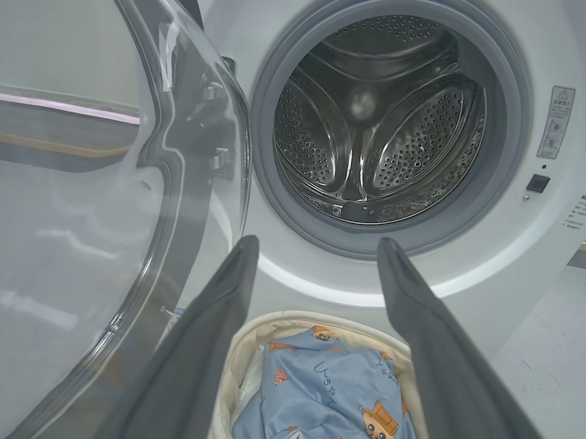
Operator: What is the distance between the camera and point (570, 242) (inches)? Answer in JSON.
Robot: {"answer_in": 14.6}
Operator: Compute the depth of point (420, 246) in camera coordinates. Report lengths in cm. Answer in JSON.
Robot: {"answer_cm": 43.2}
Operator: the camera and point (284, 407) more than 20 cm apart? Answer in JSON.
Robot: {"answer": true}
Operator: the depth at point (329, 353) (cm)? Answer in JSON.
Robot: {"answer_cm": 44.3}
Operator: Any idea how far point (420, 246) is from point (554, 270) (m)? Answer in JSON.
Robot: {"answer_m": 0.196}
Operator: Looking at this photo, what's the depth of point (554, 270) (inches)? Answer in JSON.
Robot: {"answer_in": 15.6}
